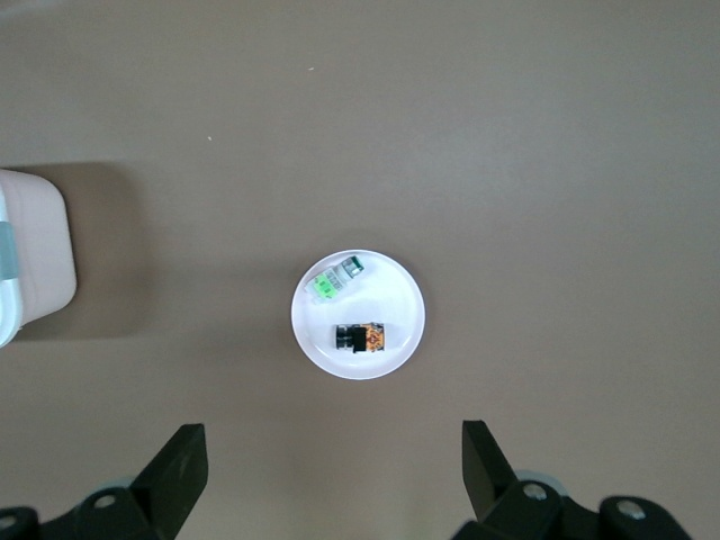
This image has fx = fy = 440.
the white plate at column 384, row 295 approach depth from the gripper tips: 44 centimetres
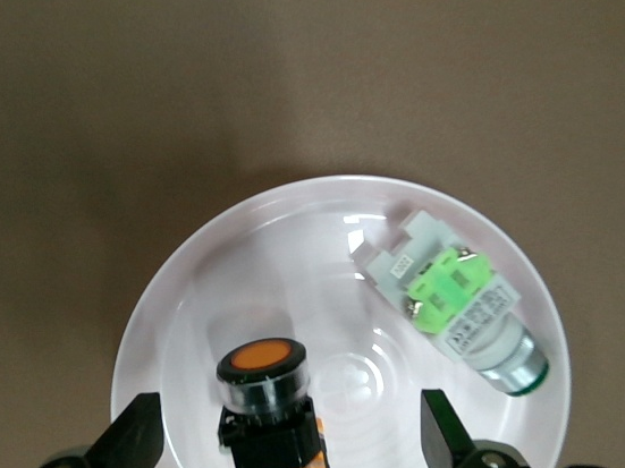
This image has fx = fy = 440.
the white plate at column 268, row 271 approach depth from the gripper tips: 2 centimetres
